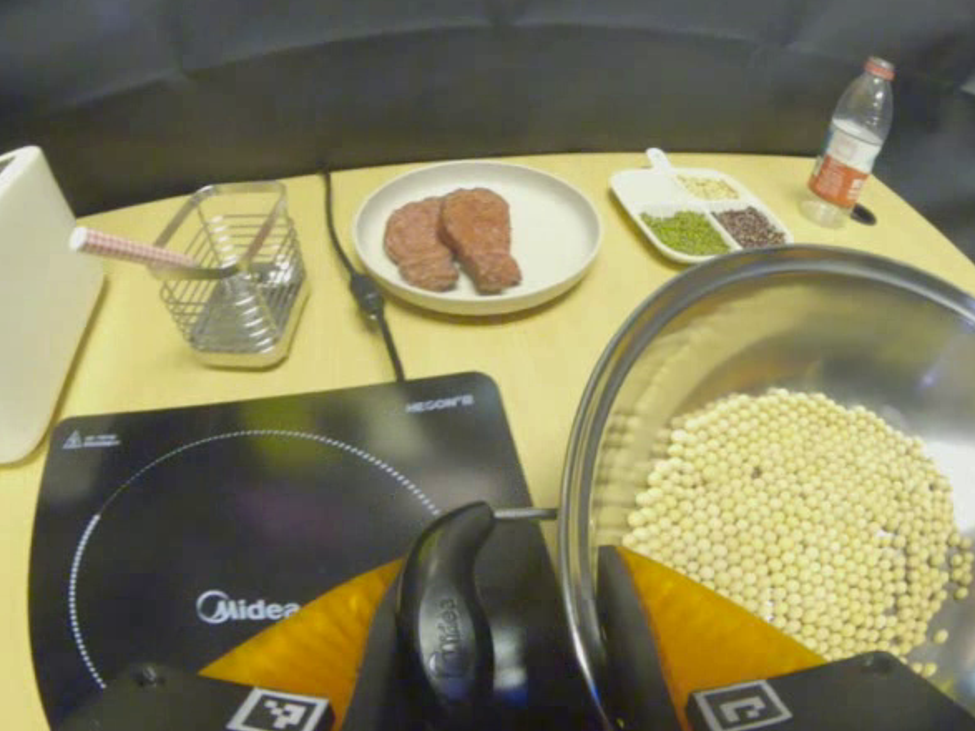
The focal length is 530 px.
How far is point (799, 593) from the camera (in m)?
0.16
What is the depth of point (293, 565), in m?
0.21
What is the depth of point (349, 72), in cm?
45.3
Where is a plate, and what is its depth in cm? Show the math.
Location: (557, 231)
Edge pixels: (354, 238), (600, 238)
Apparent span = 600 - 354 = 246 px
True span ~ 21.2 cm
Depth = focal length * true span / apparent span = 530 * 21.2 / 246 = 45.7 cm
